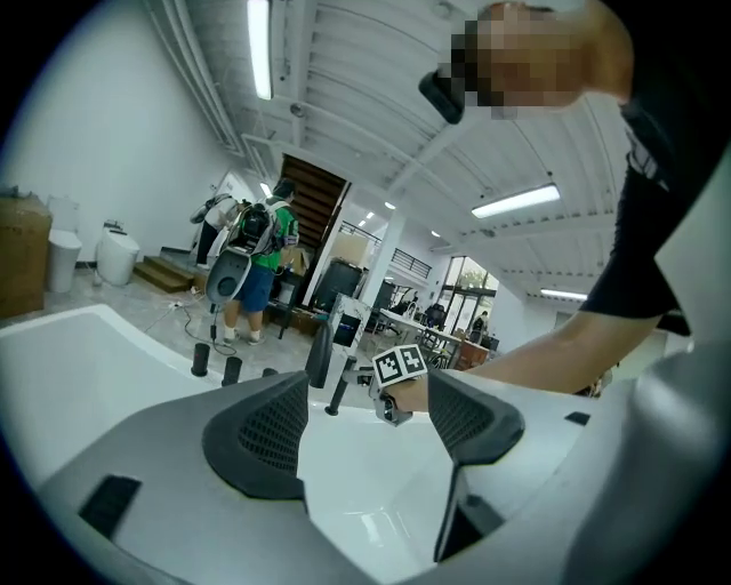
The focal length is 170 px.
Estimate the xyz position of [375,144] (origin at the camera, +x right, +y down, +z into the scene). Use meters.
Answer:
(0.090, -2.065, 2.004)

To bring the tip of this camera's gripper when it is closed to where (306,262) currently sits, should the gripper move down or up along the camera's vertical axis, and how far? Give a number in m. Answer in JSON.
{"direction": "up", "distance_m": 0.497}

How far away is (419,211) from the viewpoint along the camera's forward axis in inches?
119.29

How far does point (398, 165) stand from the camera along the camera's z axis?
227.3cm

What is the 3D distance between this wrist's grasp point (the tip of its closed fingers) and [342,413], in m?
0.512

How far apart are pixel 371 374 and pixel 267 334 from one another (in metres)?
2.083

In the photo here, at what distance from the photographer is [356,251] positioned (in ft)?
13.778

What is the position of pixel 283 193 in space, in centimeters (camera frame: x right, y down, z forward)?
(-75.6, -86.7, 132.9)

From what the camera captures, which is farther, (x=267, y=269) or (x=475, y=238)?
(x=475, y=238)

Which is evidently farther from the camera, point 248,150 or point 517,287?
point 517,287

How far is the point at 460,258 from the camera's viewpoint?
535.2cm

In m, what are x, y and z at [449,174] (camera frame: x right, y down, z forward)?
(1.136, -1.648, 2.035)

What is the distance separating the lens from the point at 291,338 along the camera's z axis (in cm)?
216.3

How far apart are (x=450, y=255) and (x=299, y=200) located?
4.698m

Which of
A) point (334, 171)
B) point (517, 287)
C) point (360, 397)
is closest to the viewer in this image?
point (360, 397)

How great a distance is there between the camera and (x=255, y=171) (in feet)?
10.763

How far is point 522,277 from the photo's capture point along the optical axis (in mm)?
3576

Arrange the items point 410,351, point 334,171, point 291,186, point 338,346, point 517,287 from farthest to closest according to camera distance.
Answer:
point 517,287 > point 334,171 > point 338,346 > point 291,186 > point 410,351

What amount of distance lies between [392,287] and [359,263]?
1.230m

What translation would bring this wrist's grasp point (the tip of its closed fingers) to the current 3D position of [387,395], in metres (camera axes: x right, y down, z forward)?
(0.032, 0.166, 0.217)

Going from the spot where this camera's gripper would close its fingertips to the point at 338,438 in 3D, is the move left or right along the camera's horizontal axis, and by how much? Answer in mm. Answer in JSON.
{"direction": "left", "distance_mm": 90}

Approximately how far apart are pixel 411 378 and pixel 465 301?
5.915 metres

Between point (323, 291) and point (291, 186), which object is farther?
point (323, 291)

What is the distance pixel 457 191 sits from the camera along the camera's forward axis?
2.299 meters

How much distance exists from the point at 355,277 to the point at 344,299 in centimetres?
83.4

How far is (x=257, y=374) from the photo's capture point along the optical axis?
120.0 centimetres

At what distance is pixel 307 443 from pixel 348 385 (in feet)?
4.848
